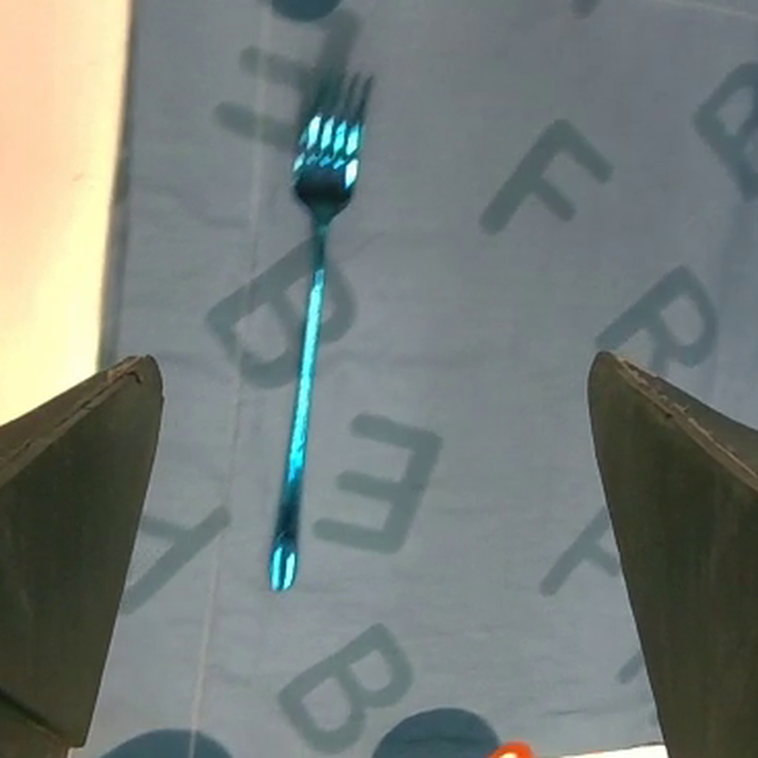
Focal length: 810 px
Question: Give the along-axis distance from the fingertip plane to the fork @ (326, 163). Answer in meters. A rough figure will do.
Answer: 0.15 m forward.

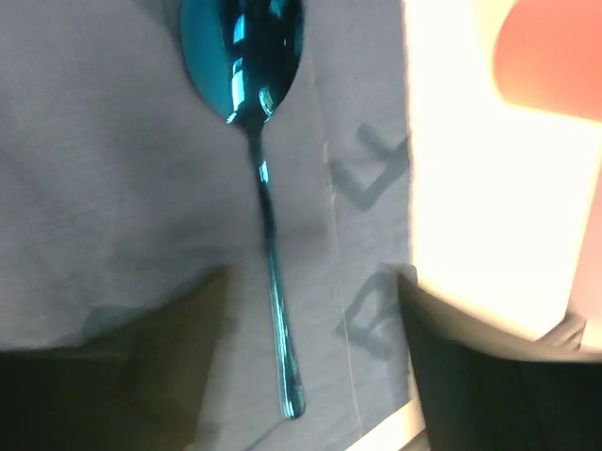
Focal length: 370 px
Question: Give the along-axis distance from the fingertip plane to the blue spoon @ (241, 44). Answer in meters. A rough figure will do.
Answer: 0.04 m forward.

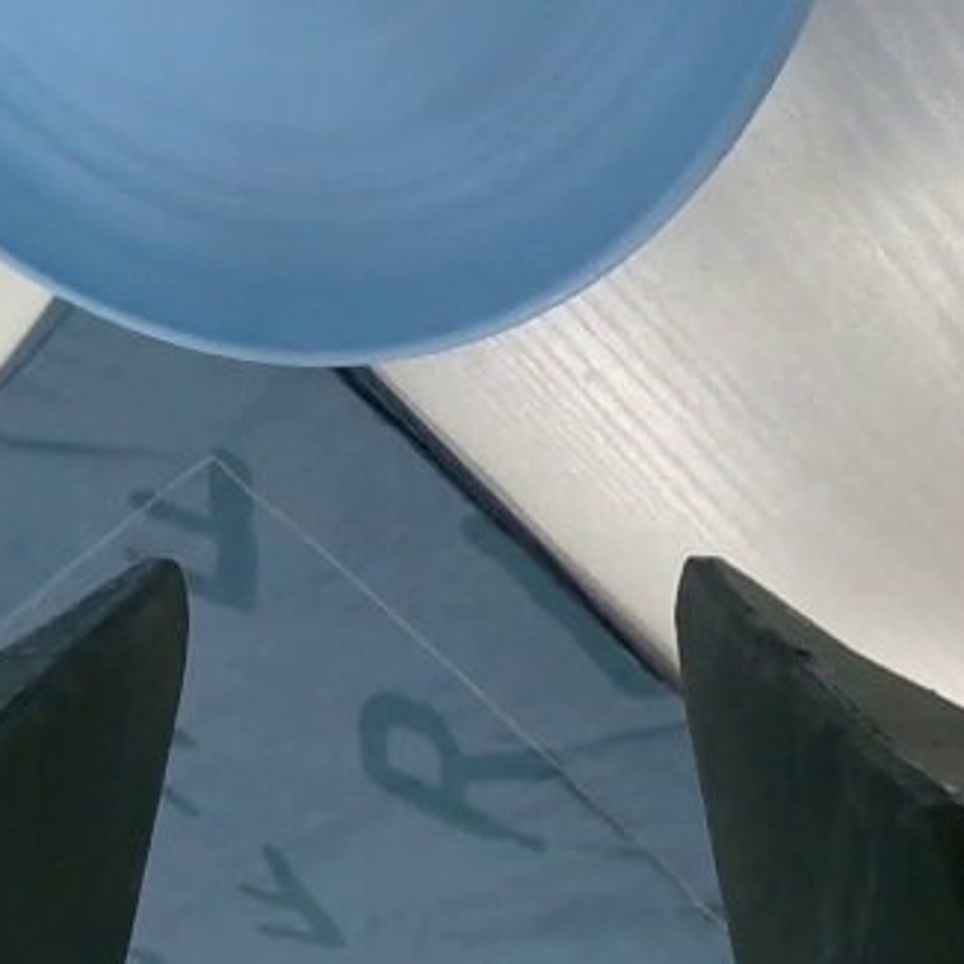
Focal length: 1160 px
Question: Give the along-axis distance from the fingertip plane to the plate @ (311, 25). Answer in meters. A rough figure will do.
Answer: 0.09 m forward.

